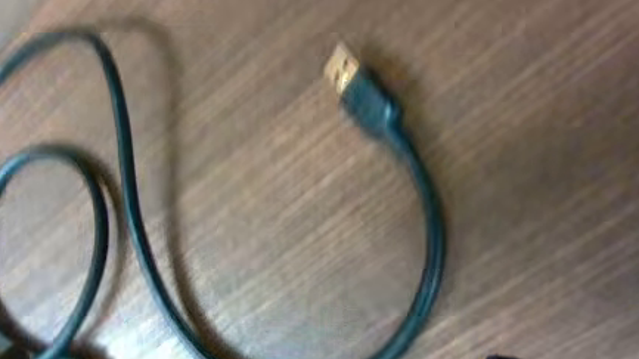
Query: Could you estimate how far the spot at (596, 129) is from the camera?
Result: That's 14.1 centimetres.
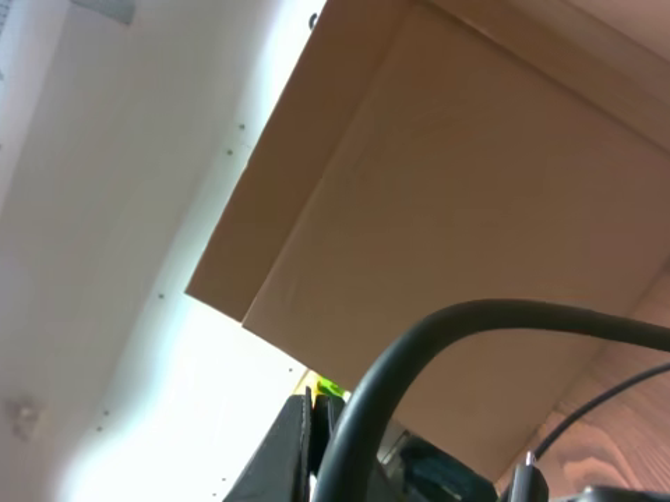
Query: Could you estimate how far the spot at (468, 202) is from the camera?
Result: That's 81.9 centimetres.
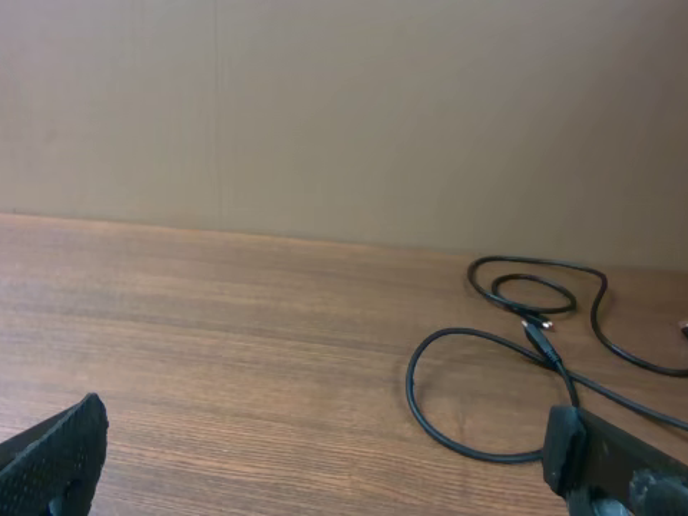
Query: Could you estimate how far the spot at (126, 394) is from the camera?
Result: That's 35.3 centimetres.
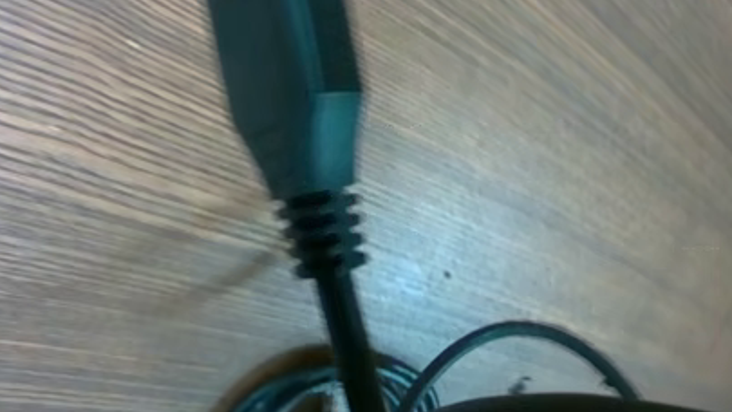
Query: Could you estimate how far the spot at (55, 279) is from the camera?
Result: That's 18.4 centimetres.
